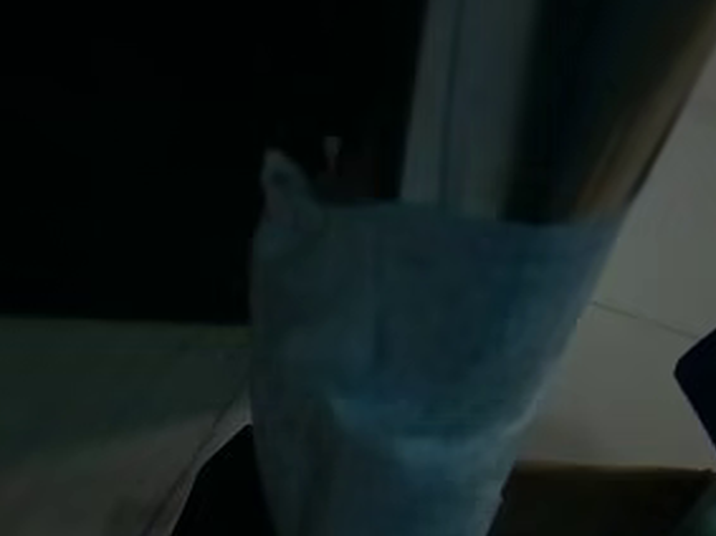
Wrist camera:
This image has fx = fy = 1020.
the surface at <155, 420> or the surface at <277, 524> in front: the surface at <277, 524>
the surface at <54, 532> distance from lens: 77.0 centimeters
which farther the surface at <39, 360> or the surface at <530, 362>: the surface at <39, 360>
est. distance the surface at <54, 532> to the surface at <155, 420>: 12.9 centimeters
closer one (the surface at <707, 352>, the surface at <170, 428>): the surface at <707, 352>
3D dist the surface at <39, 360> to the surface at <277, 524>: 85.7 centimeters
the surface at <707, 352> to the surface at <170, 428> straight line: 42.8 centimeters
